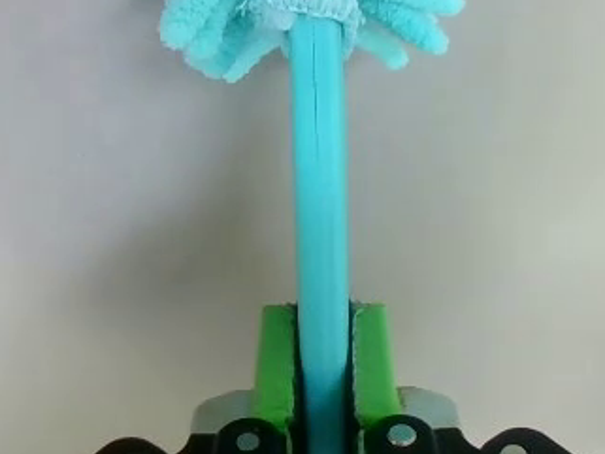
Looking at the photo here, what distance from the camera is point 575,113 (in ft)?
0.79

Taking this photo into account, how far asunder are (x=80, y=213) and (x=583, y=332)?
19.9cm

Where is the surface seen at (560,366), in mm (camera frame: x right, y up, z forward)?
(105, -58, 264)

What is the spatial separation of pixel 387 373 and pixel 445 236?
11.9 centimetres

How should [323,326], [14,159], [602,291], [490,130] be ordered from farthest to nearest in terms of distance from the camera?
[602,291] → [490,130] → [14,159] → [323,326]

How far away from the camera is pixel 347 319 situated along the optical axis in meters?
0.14

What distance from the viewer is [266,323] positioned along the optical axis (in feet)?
0.47

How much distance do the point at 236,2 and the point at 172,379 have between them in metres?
0.15

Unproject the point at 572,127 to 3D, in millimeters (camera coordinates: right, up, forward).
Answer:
(101, 36, 241)

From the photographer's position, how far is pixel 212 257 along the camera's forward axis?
22.9 cm

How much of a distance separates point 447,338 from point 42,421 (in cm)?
15.3

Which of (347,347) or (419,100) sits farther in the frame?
(419,100)

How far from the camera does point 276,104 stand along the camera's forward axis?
0.722 ft

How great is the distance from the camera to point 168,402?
9.38 inches

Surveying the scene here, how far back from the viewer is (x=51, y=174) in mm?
213

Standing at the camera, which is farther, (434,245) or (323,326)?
(434,245)

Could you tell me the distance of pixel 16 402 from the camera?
22.9cm

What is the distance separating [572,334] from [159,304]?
0.531 feet

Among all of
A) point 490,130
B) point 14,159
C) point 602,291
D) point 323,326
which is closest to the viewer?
point 323,326

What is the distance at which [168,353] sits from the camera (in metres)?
0.23

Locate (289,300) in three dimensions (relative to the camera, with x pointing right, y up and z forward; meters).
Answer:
(-0.005, -0.026, 0.237)

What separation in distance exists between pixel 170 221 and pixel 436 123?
9.6cm
